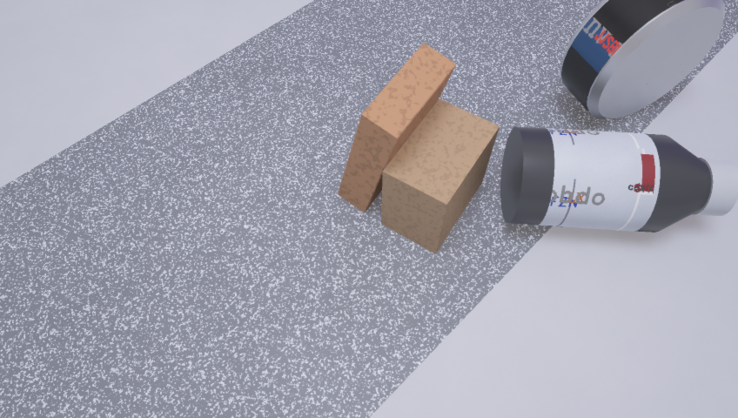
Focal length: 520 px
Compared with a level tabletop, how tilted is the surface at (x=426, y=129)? 0°
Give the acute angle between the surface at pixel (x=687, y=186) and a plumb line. 43°
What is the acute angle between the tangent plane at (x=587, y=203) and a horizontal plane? 63°
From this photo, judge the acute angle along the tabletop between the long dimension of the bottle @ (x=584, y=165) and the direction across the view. 4°
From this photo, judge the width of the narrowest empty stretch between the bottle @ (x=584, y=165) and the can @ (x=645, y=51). 2.6 centimetres
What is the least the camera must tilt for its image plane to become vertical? 58°
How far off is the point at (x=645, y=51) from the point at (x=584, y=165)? 7.9 centimetres
